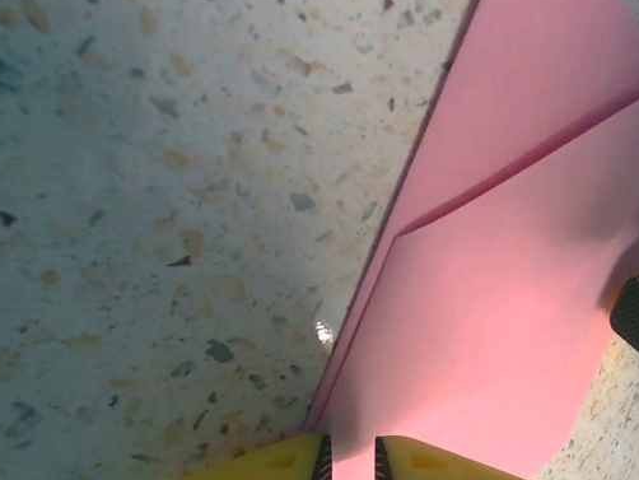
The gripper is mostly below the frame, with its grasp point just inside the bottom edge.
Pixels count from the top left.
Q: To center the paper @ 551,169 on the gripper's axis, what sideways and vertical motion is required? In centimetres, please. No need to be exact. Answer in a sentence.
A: The gripper should go 4 cm to the right and 5 cm up.
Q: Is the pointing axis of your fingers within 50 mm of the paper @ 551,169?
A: No.
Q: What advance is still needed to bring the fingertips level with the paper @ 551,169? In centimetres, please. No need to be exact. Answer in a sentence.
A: The axial distance from the jaws to the paper @ 551,169 is 4 cm.
